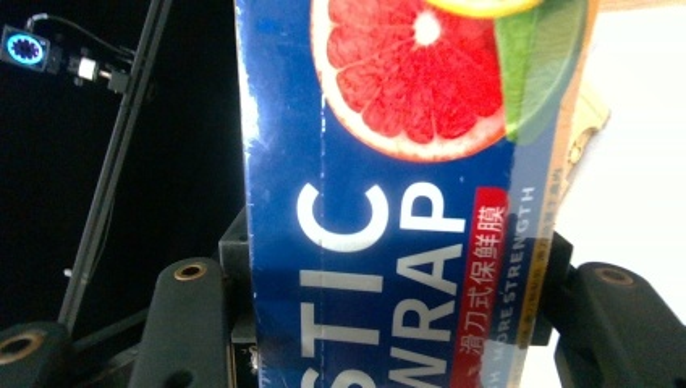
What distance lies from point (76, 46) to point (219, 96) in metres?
0.320

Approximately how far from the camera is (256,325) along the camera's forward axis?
7.6 centimetres

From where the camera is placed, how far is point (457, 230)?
0.210 ft

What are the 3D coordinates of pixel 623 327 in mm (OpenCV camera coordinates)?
(46, 22, 57)

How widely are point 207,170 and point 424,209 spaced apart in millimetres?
1018

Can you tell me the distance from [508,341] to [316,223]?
0.045m

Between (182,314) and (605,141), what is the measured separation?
338 millimetres

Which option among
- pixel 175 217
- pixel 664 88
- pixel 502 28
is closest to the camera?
pixel 502 28

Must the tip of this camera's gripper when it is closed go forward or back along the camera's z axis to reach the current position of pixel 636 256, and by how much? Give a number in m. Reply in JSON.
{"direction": "forward", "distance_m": 0.138}

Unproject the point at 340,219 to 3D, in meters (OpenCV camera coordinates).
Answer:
(0.000, 0.004, 0.066)

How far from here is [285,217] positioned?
67mm

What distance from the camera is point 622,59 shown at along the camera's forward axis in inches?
11.46

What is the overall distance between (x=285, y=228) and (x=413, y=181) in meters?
0.026

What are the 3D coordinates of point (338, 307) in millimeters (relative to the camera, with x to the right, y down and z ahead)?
(-1, 23, 71)

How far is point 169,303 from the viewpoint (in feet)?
0.209

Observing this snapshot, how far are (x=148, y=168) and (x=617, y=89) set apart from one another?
0.967 meters

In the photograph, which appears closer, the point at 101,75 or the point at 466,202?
the point at 466,202

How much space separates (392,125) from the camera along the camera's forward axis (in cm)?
6.0

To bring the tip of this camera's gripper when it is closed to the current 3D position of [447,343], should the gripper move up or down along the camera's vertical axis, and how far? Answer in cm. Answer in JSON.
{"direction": "down", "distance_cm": 2.2}

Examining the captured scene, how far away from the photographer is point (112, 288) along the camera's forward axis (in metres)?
0.967

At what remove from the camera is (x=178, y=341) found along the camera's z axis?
5.5cm

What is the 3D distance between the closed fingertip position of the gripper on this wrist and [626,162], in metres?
0.266

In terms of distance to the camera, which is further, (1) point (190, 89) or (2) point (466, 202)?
(1) point (190, 89)

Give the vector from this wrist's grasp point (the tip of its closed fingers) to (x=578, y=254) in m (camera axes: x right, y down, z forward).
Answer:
(0.182, 0.040, 0.169)

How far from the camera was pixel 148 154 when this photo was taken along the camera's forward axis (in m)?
0.905

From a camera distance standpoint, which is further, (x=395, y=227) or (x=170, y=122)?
(x=170, y=122)

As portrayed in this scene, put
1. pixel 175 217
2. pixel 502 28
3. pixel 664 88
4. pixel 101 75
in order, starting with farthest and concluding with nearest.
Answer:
pixel 175 217 > pixel 101 75 > pixel 664 88 > pixel 502 28
